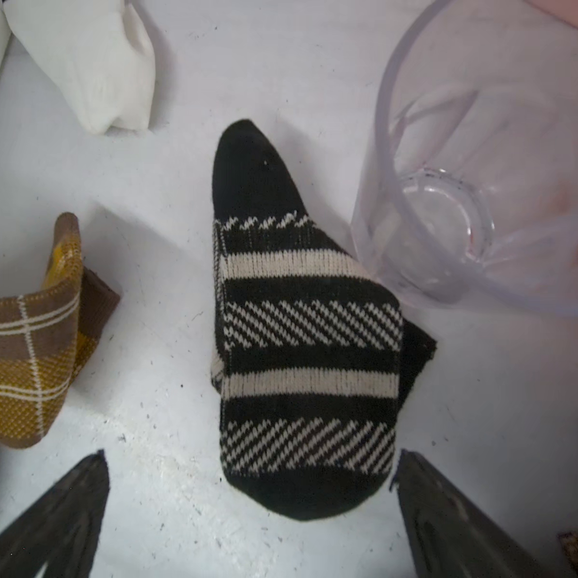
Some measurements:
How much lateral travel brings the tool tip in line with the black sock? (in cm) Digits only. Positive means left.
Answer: -2.6
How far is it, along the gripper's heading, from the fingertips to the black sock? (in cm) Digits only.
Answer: 4.5
